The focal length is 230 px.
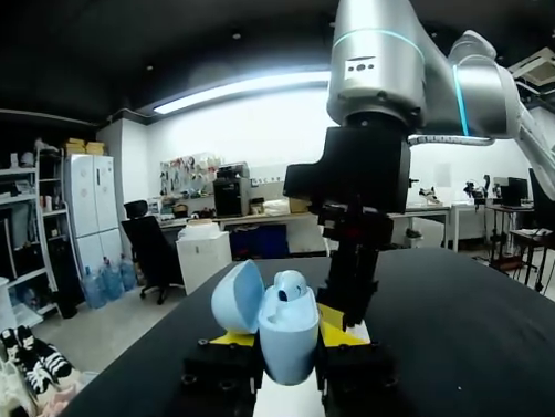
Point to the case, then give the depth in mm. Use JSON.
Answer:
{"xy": [289, 330], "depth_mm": 71}

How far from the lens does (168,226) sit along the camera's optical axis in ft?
9.109

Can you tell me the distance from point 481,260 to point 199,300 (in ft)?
11.243

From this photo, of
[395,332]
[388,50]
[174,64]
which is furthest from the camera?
[174,64]

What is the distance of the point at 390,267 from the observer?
498 mm

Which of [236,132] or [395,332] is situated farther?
[236,132]

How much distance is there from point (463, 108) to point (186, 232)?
2267 millimetres

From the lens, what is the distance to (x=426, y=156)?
267.5 centimetres

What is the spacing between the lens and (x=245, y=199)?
9.230 feet

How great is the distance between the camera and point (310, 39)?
2490 millimetres

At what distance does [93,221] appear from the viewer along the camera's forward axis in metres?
2.388

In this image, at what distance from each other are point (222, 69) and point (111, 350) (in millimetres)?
3385

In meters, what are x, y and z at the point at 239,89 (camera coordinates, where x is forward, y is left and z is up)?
(2.804, 0.522, 1.603)

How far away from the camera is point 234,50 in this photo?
265.9cm

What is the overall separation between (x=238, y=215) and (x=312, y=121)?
1614 millimetres

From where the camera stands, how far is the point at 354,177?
17.0cm

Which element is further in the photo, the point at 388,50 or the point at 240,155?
the point at 240,155

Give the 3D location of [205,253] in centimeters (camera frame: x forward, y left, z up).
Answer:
(211.0, 69.0, -41.7)
